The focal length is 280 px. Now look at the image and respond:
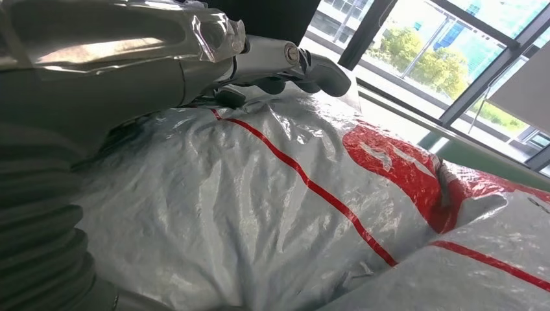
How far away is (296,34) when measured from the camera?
29.3 centimetres
